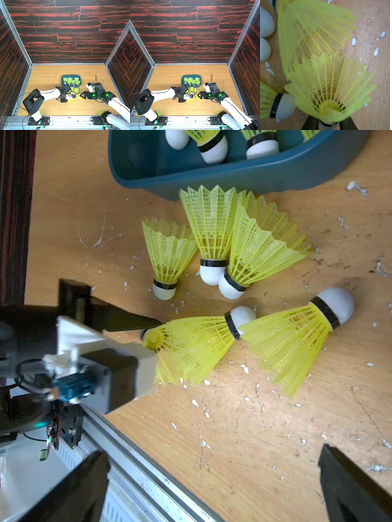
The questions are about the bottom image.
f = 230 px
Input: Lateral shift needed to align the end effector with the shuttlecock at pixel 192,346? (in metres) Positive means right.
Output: -0.014
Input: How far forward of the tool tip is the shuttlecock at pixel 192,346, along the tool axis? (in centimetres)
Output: 13.3
